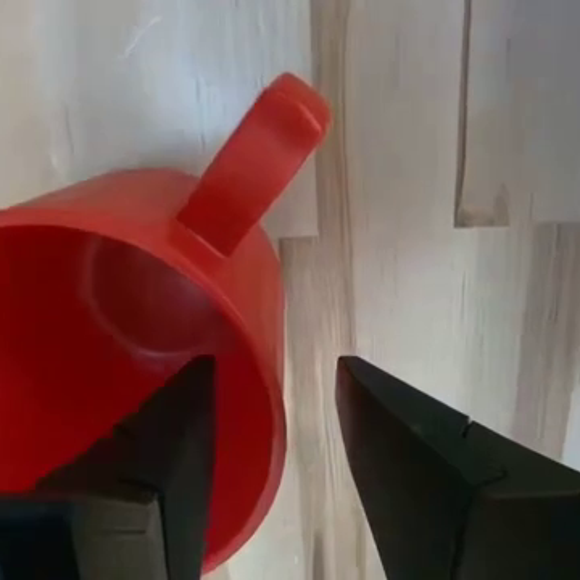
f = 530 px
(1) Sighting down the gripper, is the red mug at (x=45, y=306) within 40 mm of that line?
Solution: No.
